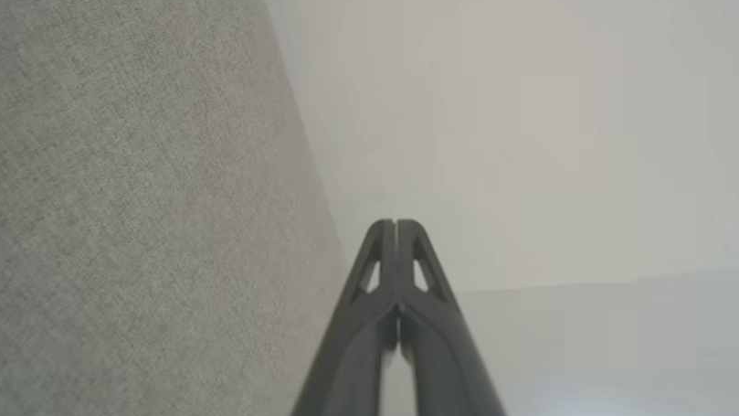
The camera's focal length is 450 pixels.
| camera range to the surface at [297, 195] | 36.9cm |
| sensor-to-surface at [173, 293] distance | 21.5cm |
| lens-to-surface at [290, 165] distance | 36.4cm |
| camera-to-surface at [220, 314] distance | 24.8cm |
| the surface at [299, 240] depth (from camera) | 36.0cm |
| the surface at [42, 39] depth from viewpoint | 15.8cm |
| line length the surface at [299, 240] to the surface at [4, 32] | 23.9cm |
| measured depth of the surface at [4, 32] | 14.5cm |
